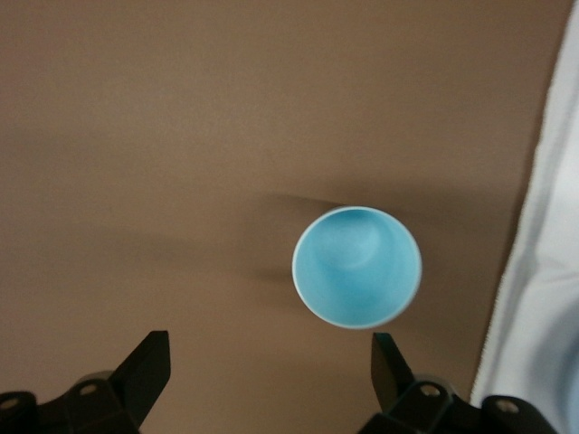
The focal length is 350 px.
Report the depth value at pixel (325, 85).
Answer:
27.1 centimeters.
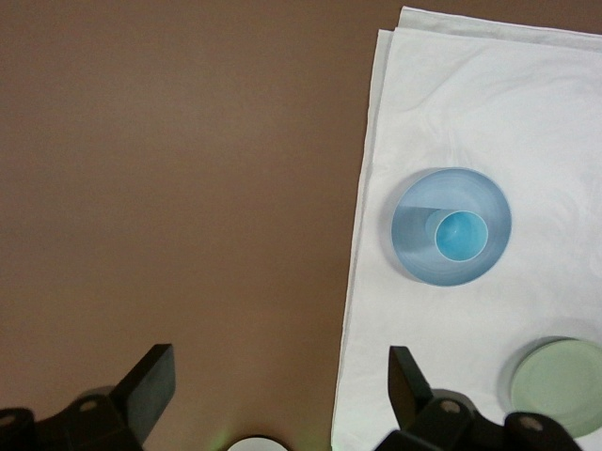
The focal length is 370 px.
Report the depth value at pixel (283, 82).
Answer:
57.4 centimeters.
